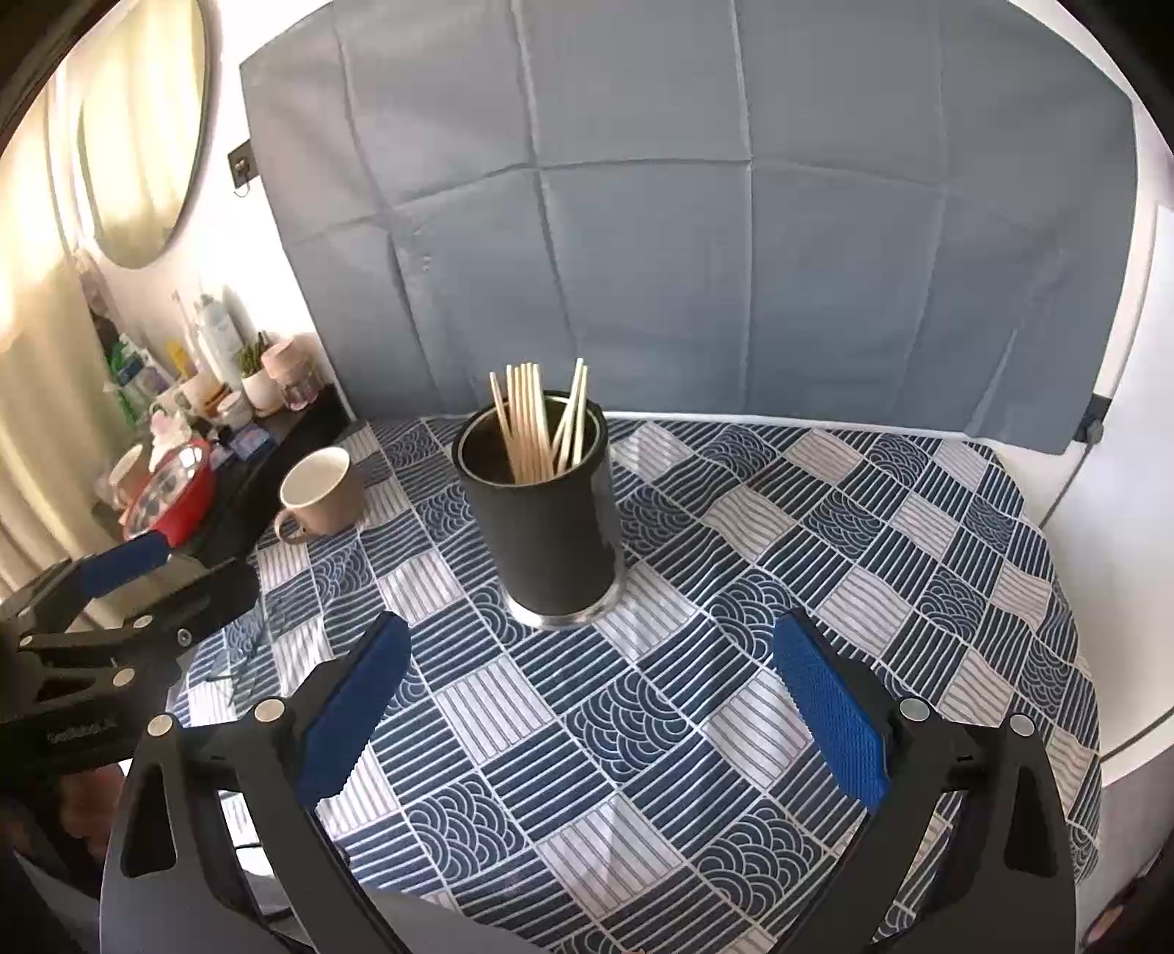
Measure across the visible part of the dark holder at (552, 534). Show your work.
Actual size ≈ 9.8 cm
Edge pixels: (478, 522), (615, 504)
Size in the image = √((615 - 478)² + (522 - 504)²) = 138 px
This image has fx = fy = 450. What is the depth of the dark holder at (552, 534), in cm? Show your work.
Depth = focal length × actual size / size in the image = 450 × 9.8 / 138 = 32.0 cm
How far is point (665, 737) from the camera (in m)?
0.30
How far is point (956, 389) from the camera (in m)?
0.43
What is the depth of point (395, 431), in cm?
62.5
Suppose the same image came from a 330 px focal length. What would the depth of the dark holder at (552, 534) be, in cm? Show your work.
Depth = focal length × actual size / size in the image = 330 × 9.8 / 138 = 23.4 cm
